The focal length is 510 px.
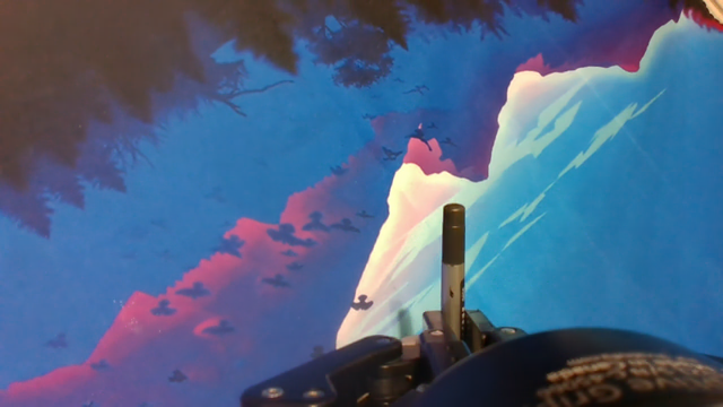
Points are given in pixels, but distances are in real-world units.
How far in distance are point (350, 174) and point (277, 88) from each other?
0.272ft

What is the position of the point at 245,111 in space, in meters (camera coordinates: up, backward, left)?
(0.066, -0.361, 0.087)

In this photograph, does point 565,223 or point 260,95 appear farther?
point 565,223

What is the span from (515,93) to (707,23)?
287 mm

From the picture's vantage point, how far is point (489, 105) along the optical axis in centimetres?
42.6

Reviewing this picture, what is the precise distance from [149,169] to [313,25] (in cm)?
16.8

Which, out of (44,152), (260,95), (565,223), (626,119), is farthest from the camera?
(626,119)

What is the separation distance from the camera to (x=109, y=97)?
1.100ft

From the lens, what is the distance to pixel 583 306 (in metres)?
0.392

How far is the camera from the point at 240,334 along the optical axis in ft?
1.028

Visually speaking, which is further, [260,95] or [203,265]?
[260,95]

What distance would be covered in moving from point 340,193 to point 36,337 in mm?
198

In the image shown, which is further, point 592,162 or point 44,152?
point 592,162

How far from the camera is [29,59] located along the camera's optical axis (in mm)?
328

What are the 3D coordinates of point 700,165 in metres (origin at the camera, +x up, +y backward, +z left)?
(0.037, -0.479, -0.310)

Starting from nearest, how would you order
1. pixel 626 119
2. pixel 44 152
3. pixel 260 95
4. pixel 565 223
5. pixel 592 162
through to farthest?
pixel 44 152, pixel 260 95, pixel 565 223, pixel 592 162, pixel 626 119

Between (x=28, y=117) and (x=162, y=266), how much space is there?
12.4 cm

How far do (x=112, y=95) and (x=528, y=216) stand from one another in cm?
31.1

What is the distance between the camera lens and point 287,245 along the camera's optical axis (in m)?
0.339

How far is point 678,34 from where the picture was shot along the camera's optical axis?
0.531 m

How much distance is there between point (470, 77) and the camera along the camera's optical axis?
429mm

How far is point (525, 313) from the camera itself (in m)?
0.376

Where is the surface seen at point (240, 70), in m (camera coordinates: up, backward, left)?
(0.097, -0.370, 0.093)
